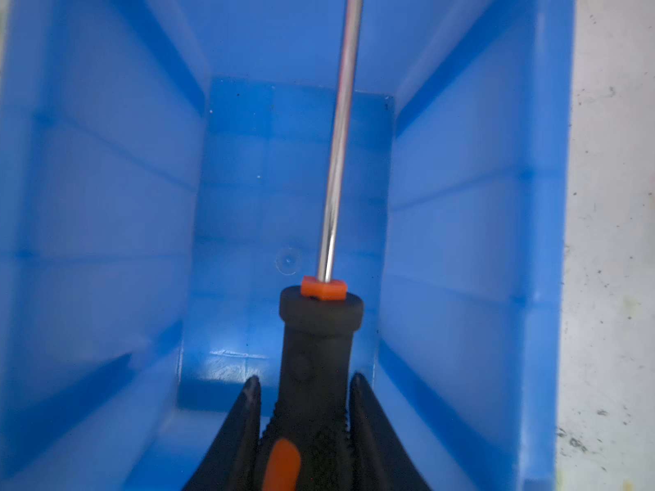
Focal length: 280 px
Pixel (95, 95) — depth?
0.084 metres
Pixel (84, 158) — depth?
0.082 metres
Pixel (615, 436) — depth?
0.207 metres
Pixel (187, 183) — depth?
0.155 metres
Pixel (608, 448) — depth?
0.206 metres
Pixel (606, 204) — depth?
0.208 metres
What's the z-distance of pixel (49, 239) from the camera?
0.073 metres
